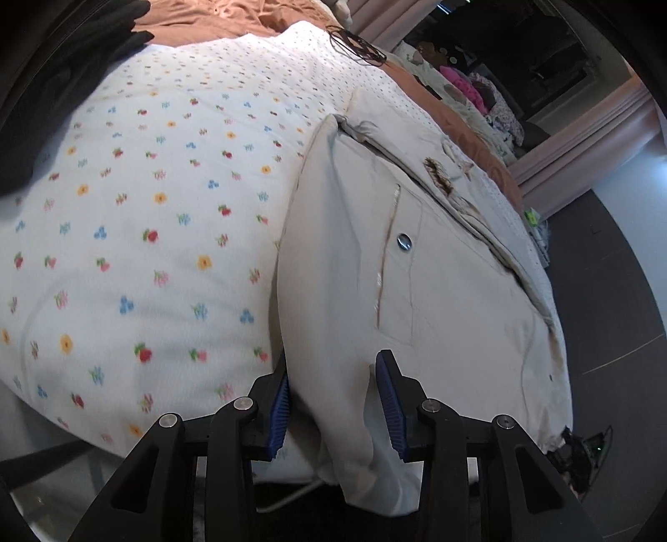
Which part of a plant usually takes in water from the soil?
The roots usually take in water from the soil.
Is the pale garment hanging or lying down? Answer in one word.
Lying
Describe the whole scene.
A two-jawed black gripper reaches toward a pale garment on a bed. The bed has a white sheet printed with small colourful fruits and flowers, with orange-brown fabric at the far end. Pinkish curtains and a pile of clothes or fabric are in the background.
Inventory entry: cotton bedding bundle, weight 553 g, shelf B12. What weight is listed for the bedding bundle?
553 g
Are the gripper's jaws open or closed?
They are open.
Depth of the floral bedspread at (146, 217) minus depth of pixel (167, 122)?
Estimated -2.6 cm.
